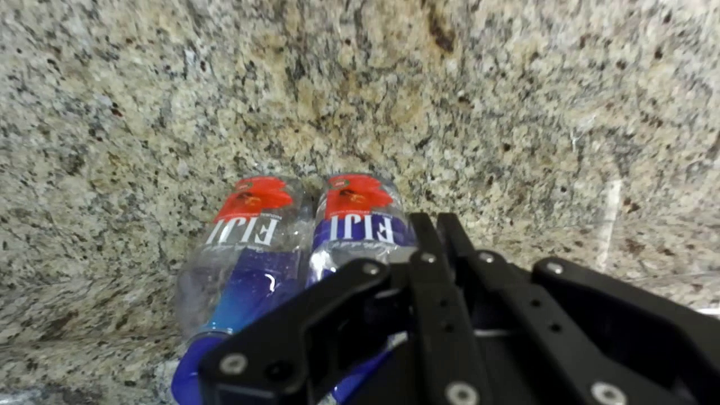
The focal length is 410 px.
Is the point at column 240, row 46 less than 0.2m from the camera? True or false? false
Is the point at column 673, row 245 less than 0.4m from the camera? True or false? true
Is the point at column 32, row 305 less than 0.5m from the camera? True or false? true
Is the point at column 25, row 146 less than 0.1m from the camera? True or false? false
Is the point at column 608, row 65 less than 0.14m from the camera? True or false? false
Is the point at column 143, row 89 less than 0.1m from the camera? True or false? false
